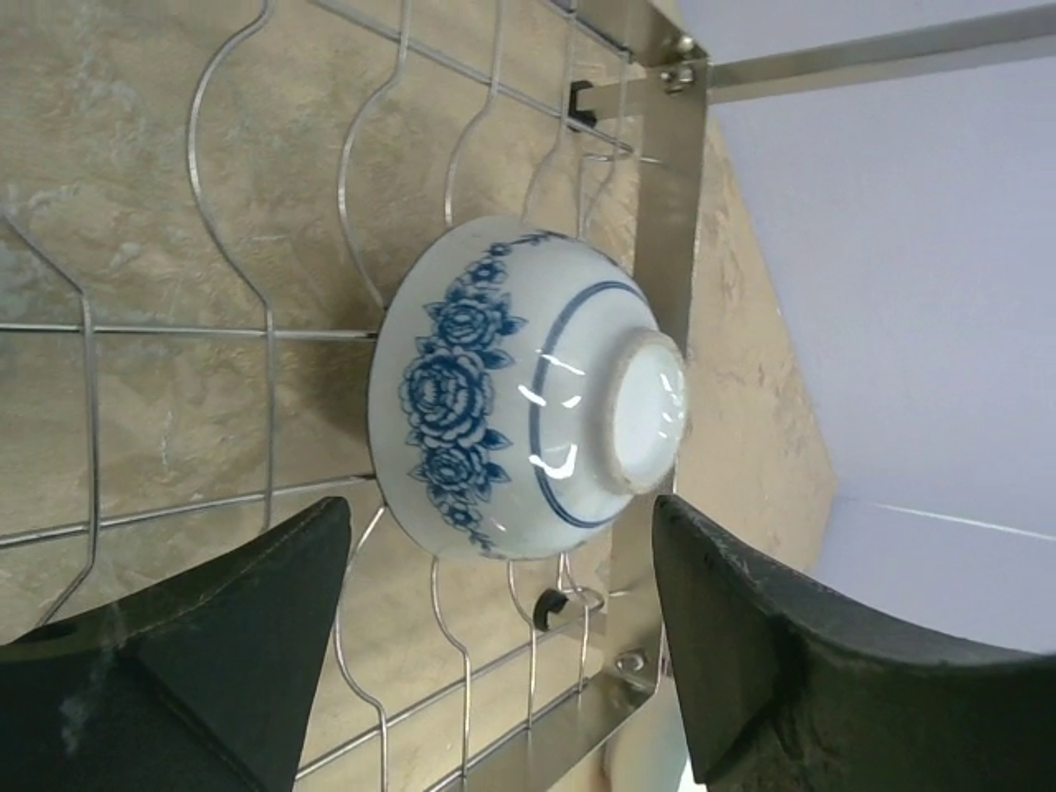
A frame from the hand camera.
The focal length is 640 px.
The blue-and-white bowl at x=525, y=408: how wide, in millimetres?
93 millimetres
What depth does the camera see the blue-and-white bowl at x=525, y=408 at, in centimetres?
16.5 centimetres
